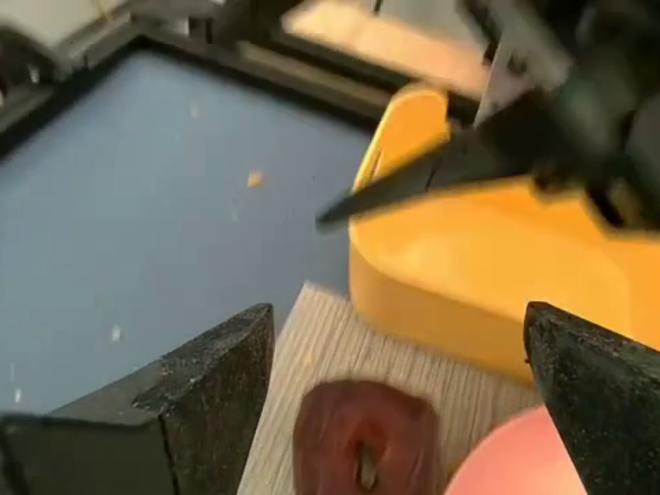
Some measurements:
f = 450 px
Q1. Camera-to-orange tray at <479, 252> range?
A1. 11.8 inches

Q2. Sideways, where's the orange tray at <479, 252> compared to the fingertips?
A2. 2.7 inches right

